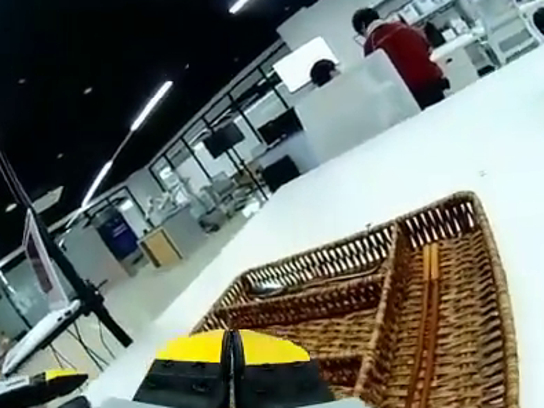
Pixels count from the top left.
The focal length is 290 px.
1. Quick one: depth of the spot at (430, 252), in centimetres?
About 27.1 cm.
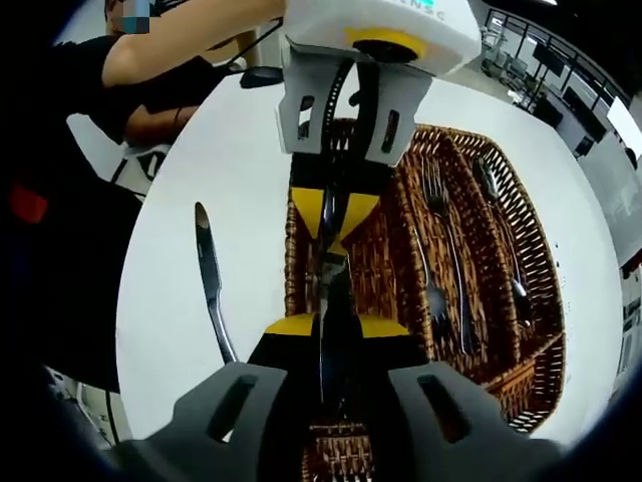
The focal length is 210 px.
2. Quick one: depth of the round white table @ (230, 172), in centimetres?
About 23.0 cm.
